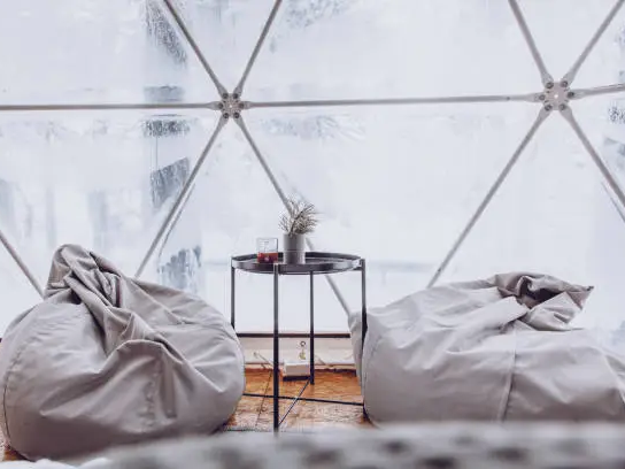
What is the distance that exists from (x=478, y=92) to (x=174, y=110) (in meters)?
1.89

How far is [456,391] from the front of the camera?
6.47 ft

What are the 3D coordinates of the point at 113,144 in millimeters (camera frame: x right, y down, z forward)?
(-1291, -584, 3482)

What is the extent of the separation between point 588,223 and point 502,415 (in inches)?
73.2

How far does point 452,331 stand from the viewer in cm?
217

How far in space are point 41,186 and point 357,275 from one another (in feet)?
7.00

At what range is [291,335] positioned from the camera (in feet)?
11.4

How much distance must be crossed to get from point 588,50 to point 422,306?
1.76 meters

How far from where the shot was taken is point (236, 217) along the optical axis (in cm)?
360

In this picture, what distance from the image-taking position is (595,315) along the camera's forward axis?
3324 millimetres

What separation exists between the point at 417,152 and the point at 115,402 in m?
2.40

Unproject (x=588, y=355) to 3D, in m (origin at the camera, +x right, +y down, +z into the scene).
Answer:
(0.97, 0.42, 1.92)

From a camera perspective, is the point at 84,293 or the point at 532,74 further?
the point at 532,74

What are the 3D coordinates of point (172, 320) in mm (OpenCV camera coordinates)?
(-640, 392, 2471)

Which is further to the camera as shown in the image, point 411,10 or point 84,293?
point 411,10

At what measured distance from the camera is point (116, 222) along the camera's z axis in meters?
3.56

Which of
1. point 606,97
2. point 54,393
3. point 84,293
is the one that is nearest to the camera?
point 54,393

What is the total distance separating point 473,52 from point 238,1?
4.85 ft

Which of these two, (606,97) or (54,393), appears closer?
(54,393)

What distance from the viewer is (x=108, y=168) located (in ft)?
11.5

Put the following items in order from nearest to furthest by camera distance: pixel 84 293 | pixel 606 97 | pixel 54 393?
pixel 54 393 < pixel 84 293 < pixel 606 97

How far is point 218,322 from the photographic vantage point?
250 centimetres

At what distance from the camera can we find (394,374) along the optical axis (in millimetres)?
2116
